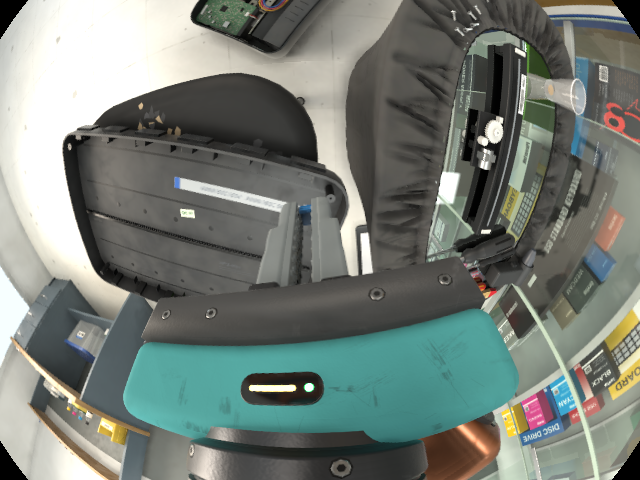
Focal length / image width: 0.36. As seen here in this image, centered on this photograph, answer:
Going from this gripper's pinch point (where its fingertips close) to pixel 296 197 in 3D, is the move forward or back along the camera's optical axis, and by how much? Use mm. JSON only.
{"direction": "forward", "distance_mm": 113}

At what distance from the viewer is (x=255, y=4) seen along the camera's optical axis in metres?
0.34

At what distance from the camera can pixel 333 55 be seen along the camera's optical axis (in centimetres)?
49.6

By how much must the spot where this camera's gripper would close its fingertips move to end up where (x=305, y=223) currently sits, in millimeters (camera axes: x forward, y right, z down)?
(2, -1, 7)

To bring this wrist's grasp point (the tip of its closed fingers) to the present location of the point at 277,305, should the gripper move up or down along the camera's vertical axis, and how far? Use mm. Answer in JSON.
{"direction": "down", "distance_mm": 37}

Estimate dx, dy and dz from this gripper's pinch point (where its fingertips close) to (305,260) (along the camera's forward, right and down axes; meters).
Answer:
(0.171, -0.012, 0.047)

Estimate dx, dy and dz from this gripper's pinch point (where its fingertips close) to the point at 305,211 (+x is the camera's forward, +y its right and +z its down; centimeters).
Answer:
(-0.7, -0.1, 0.0)

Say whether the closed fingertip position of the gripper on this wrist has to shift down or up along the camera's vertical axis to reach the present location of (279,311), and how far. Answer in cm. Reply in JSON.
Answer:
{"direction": "down", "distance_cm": 3.8}

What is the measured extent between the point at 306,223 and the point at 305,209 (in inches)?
0.49

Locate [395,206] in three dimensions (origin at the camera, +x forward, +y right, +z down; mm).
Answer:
(261, 91, -40)

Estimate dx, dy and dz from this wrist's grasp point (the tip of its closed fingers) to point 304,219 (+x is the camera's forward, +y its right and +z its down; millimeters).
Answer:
(0, -2, 5)

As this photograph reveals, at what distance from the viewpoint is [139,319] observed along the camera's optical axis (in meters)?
1.02

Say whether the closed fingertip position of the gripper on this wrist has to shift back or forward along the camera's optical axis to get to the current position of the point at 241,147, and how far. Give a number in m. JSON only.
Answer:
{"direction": "forward", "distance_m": 0.057}

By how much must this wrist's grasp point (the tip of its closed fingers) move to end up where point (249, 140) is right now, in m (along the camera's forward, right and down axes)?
(0.073, -0.068, -0.090)

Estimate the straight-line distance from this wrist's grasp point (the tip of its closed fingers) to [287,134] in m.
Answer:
0.12

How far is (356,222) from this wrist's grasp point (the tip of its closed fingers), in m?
0.70

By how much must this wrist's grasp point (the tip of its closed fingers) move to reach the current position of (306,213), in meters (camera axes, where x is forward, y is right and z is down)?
(-0.003, 0.000, 0.001)

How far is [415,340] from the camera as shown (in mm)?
45
